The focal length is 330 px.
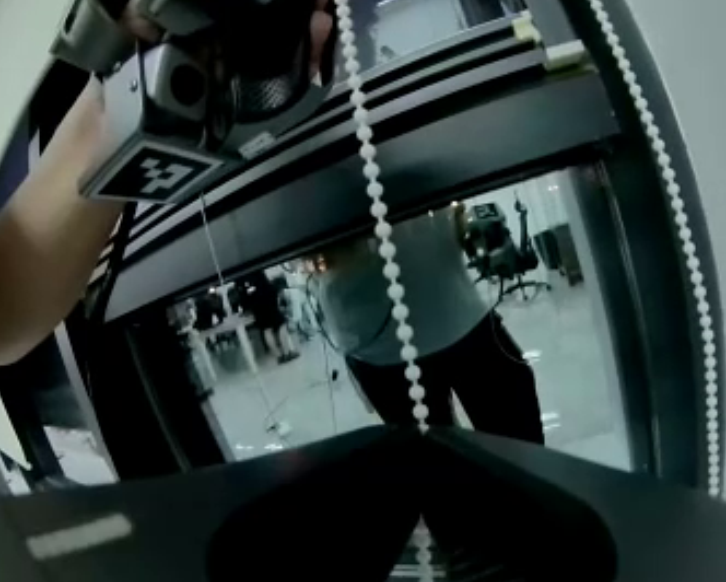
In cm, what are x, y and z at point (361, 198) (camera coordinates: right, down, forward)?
(-0.2, -8.8, 30.8)

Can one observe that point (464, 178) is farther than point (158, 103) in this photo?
Yes

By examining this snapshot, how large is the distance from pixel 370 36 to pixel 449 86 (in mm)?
118

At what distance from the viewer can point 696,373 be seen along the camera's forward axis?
0.195 m

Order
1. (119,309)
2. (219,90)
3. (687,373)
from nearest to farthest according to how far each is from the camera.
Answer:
(219,90) → (687,373) → (119,309)

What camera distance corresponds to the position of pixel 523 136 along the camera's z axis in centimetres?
24.2

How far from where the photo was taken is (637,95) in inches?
6.40

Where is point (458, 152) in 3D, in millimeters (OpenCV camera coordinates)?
(81, -122, 266)

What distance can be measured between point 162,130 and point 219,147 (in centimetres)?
3.5

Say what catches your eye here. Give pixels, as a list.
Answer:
- bead chain [379,215]

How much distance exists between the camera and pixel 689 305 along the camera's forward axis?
187 millimetres

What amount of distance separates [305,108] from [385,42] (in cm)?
20.4

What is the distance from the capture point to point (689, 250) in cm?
16.8

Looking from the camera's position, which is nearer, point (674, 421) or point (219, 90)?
point (219, 90)

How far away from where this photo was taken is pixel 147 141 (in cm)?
12.2

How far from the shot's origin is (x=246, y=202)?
14.14 inches

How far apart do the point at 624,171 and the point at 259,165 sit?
36.2cm

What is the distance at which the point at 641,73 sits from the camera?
0.521 ft
